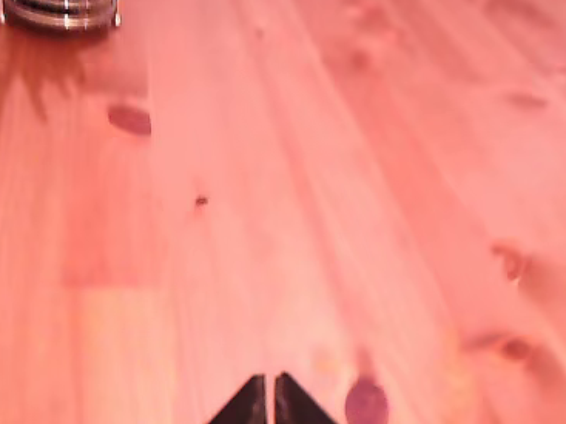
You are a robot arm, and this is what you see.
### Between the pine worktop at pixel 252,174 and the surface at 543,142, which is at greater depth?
Probably the surface at 543,142.

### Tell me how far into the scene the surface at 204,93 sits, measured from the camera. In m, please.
Around 0.482 m.

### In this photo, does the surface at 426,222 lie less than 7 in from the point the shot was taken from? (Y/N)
N

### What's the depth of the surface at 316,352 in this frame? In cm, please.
Around 31.1 cm.

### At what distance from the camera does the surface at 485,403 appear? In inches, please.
Close to 12.1 in.

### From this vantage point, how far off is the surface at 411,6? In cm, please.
That's 69.9 cm.

